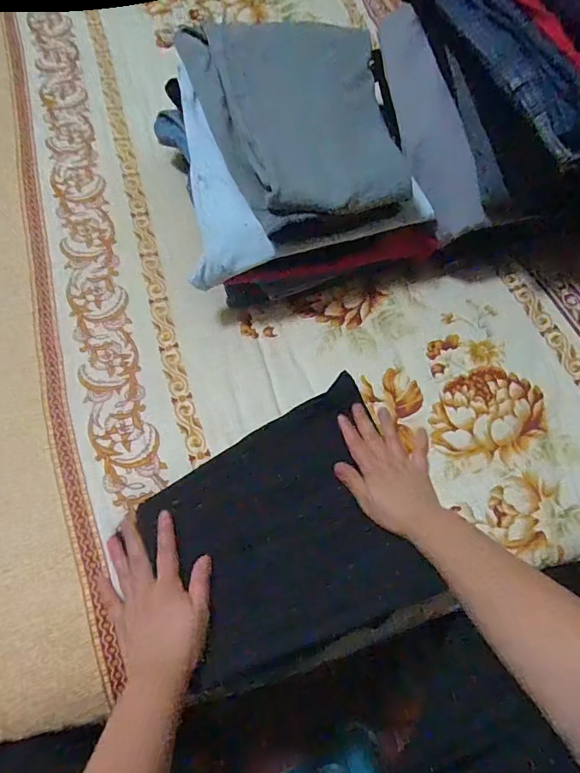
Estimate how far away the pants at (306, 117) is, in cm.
57.1
